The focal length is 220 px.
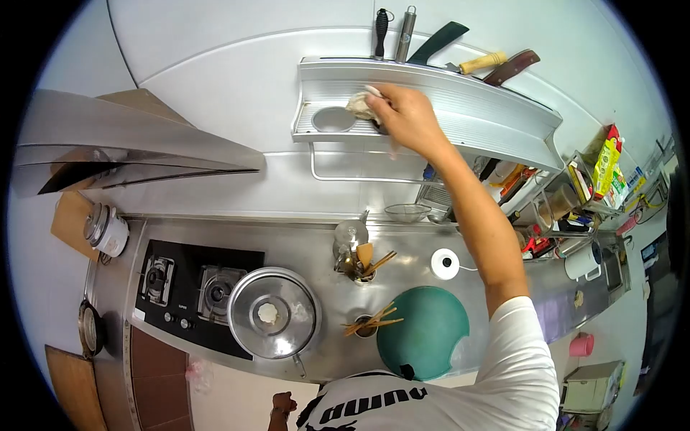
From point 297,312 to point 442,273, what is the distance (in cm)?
55.3

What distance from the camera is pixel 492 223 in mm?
257

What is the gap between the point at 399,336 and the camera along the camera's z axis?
0.663 metres

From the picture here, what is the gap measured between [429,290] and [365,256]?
12.07 inches

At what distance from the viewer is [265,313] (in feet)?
1.682

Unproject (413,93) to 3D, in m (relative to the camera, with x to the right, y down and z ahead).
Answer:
(0.089, -0.174, 0.248)

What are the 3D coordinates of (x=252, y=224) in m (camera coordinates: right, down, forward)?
(-0.355, 0.004, 0.774)

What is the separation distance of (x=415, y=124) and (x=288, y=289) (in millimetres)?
564

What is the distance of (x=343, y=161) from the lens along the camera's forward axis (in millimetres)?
538

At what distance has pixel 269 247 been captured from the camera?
81.5 cm

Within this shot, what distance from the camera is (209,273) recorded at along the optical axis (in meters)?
0.743

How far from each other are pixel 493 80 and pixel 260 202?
0.716 m

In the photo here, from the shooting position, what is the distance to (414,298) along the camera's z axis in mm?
741

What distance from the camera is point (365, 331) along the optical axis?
715 mm

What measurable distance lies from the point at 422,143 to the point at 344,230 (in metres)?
0.435

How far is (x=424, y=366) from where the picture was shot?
23.27 inches

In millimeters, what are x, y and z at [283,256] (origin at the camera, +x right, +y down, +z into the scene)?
(-248, 128, 827)
